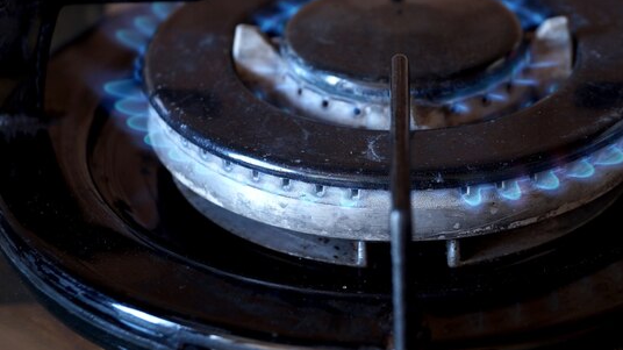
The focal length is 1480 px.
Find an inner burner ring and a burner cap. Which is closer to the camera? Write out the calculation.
Inner burner ring: pixel (364, 156), depth ≈ 32.0 cm
Burner cap: pixel (406, 30), depth ≈ 37.2 cm
Comparison: 32.0 < 37.2
Closer: inner burner ring
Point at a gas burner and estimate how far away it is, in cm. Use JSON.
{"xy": [443, 162], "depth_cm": 31.8}
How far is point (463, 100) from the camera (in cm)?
35.2
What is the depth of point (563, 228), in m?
0.339
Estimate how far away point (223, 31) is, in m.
0.390
